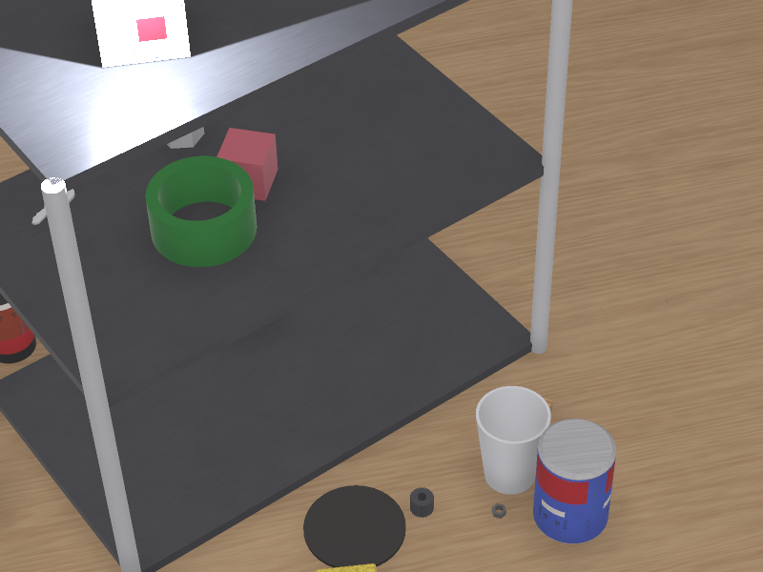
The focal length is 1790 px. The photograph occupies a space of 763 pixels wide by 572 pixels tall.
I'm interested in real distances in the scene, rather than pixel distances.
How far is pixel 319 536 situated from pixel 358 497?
6.0cm

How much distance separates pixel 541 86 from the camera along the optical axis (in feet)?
7.308

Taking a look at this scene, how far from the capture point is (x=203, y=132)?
176.8 cm

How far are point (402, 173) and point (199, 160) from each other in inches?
7.80

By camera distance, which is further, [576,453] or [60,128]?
[576,453]

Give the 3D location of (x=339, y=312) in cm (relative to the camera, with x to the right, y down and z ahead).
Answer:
(-4.6, 2.9, 195.0)

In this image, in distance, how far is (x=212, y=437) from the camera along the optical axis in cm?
183.2

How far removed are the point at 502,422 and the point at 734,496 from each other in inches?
9.56

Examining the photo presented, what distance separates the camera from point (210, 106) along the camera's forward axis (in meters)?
1.405

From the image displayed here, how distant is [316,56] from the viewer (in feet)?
4.744

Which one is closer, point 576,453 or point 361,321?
point 576,453

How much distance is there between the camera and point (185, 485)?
5.869 feet

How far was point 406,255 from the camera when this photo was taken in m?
2.009

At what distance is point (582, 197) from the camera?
6.846ft

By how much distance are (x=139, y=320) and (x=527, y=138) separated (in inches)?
28.26

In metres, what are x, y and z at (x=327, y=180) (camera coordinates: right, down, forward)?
(-0.052, -0.101, 1.720)

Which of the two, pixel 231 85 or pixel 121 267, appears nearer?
pixel 231 85
